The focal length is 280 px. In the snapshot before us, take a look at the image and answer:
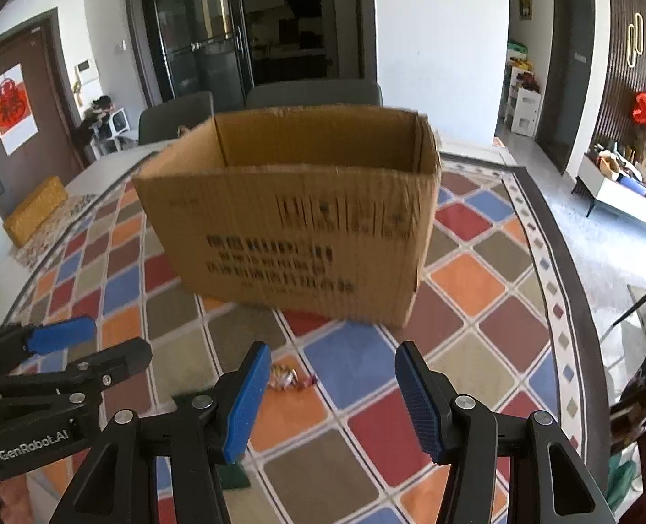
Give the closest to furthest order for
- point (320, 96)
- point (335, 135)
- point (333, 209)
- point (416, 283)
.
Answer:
point (333, 209), point (416, 283), point (335, 135), point (320, 96)

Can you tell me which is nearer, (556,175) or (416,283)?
(416,283)

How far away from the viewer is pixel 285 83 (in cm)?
62.5

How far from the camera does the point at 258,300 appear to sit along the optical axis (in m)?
0.259

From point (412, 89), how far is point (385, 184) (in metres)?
1.267

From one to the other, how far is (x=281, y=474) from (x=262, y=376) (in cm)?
12.7

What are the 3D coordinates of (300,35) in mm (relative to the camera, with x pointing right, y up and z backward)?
(-294, 2729, -2576)

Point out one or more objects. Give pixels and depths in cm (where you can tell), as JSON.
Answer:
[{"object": "yellow box", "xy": [34, 215]}, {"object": "colourful checkered tablecloth", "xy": [467, 277], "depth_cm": 27.5}]

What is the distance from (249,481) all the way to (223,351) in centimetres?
12.1

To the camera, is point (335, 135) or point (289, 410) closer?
point (289, 410)

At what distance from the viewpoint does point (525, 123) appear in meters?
2.366

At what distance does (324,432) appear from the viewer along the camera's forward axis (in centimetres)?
18.6

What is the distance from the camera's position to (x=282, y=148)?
289 mm

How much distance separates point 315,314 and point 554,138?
3.406 m

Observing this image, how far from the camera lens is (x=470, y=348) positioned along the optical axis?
8.64 inches

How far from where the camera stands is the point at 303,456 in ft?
0.571

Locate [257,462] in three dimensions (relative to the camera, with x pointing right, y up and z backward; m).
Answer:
(-0.052, -0.152, -0.171)

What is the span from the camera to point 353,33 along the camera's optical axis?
3.503 ft
